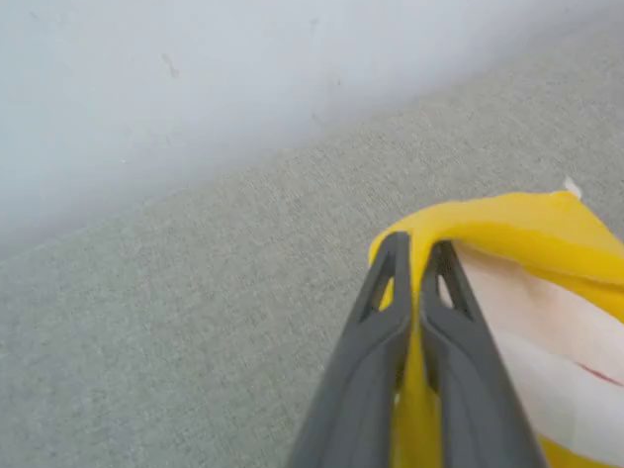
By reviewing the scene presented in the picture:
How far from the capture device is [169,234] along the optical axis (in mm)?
276

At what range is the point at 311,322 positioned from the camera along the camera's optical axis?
226 millimetres

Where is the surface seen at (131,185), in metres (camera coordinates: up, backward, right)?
(0.041, -0.439, -0.143)

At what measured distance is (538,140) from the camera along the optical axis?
10.81 inches

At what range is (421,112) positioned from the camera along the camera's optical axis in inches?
12.10

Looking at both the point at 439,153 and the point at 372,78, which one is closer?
the point at 439,153

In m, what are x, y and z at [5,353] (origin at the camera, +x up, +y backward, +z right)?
(-0.050, -0.247, -0.128)

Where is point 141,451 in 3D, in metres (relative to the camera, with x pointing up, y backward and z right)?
(-0.079, -0.207, -0.060)

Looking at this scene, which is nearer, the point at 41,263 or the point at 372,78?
the point at 41,263

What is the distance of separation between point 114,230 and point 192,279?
0.061 m

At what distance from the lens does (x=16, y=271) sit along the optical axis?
28.0 cm

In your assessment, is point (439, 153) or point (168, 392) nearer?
point (168, 392)

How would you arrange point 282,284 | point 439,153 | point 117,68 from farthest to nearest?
point 117,68, point 439,153, point 282,284

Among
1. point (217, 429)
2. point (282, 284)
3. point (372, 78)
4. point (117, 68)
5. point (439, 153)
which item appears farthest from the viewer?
point (372, 78)

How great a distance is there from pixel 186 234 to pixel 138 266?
2.6 cm

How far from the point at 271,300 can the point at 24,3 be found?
8.87 inches

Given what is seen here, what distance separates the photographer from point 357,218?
260 millimetres

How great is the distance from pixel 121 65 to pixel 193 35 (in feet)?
0.165

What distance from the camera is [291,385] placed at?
0.688ft

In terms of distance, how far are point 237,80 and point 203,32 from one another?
0.048m

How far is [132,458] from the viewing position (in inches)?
8.12

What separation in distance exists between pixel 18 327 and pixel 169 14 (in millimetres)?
201

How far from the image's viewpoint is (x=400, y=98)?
460 millimetres
